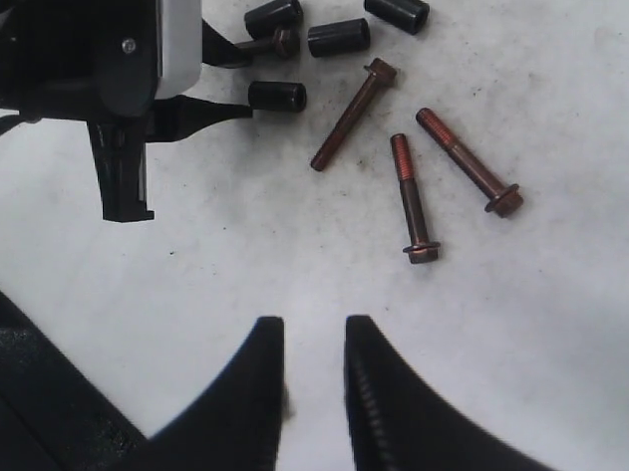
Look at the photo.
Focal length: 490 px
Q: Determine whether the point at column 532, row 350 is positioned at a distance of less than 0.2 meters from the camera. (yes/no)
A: No.
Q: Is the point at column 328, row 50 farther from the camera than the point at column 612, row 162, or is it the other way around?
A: The point at column 328, row 50.
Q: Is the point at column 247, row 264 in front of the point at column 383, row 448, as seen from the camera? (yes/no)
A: No.
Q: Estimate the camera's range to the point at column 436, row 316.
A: 0.275 meters.
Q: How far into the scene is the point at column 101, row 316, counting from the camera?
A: 0.375 meters.
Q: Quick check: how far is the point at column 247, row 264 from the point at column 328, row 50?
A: 0.144 meters.
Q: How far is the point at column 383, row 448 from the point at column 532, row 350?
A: 0.210 meters.
